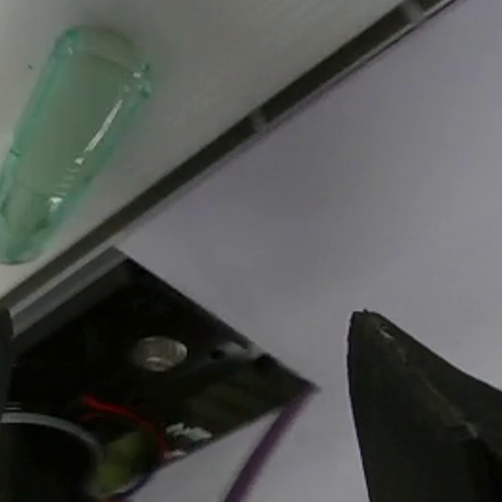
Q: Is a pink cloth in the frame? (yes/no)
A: No
